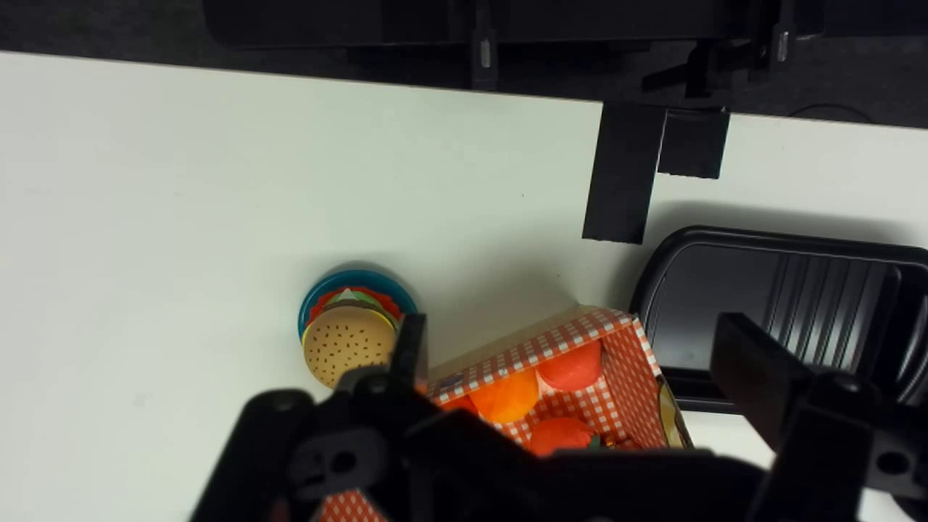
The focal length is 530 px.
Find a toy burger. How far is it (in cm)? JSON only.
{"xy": [356, 303], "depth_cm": 39.8}
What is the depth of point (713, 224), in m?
0.442
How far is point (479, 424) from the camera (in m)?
0.095
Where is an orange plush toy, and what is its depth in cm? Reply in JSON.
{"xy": [571, 370], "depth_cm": 41.1}
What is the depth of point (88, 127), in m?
0.403
